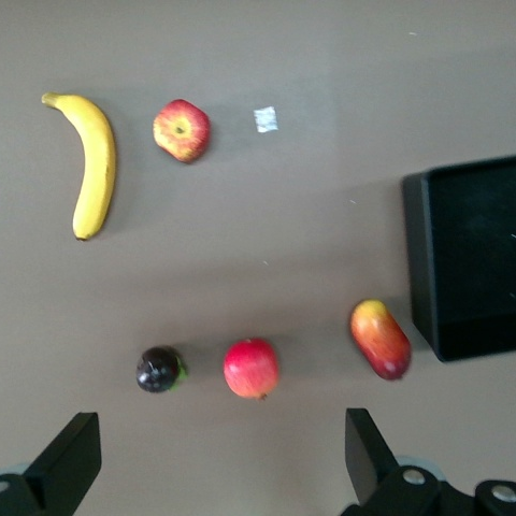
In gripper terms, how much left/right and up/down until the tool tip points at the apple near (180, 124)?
The move is 2.9 in to the left and 7.7 in up.
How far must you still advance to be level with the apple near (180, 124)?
13.6 in more.
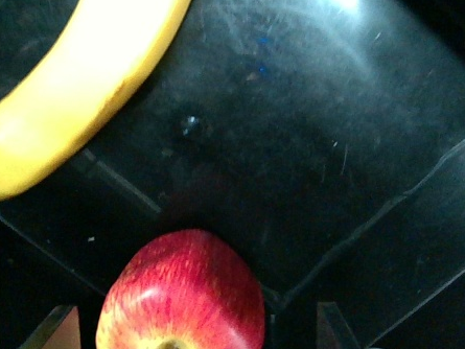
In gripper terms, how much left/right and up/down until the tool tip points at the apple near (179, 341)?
The move is 0.3 in to the left and 0.2 in down.
